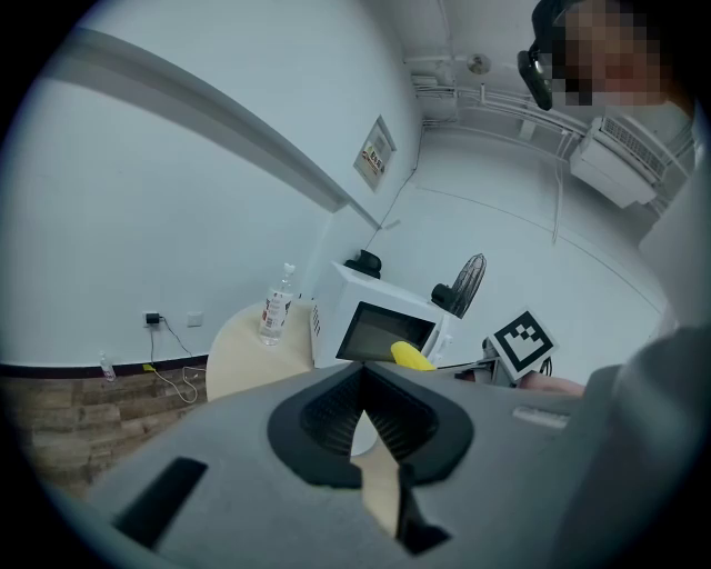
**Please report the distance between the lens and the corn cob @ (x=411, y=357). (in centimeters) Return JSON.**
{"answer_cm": 25.5}

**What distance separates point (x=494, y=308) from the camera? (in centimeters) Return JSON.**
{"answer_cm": 135.7}

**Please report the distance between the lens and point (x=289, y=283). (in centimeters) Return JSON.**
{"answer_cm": 41.2}

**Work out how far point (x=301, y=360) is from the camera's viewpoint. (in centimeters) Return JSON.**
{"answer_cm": 41.3}

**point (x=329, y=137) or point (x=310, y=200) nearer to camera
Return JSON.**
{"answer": "point (x=329, y=137)"}

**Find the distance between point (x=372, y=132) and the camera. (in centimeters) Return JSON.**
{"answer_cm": 114.7}

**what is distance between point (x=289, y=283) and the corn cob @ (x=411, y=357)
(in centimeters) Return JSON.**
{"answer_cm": 33.0}

